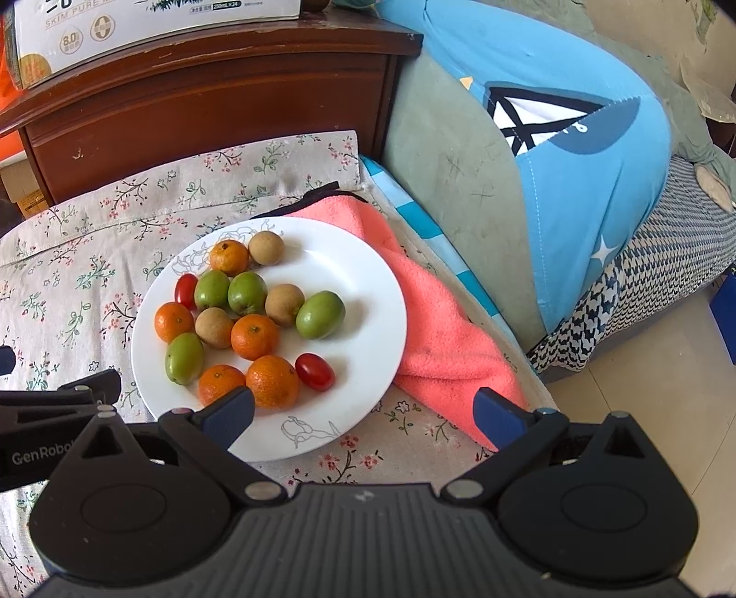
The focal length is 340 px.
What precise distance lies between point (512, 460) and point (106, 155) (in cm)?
43.2

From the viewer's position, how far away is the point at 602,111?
0.497 feet

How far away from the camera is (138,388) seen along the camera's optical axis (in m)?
0.193

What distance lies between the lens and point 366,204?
0.315 m

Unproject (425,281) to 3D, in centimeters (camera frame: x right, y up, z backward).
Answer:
(4.9, 2.2, -26.4)

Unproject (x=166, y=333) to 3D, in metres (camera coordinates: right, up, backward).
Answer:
(-0.135, -0.016, -0.209)

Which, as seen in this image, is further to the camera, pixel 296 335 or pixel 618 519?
pixel 296 335

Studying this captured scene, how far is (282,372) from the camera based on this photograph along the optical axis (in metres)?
0.189

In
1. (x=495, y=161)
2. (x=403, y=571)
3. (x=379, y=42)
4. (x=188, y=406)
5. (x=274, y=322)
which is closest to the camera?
(x=403, y=571)

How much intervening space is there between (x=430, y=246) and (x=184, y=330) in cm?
24.7

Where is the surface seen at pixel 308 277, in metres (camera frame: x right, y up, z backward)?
(-0.043, 0.025, -0.265)

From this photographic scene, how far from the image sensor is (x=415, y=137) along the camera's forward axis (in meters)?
0.364

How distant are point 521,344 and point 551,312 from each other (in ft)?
0.187

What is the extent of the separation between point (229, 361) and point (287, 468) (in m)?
0.081

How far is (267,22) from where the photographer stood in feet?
0.869

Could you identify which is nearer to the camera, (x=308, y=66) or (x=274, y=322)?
(x=274, y=322)

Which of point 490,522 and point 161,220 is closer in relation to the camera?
point 490,522

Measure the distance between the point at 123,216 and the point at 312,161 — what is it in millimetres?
226

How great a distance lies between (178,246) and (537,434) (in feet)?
1.045

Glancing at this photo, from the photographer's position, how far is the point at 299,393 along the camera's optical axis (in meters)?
0.197

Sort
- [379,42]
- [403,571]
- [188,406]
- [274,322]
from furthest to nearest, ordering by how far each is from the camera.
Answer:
[379,42], [274,322], [188,406], [403,571]

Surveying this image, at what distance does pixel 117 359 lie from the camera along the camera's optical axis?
213 millimetres

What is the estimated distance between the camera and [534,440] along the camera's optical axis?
0.070m
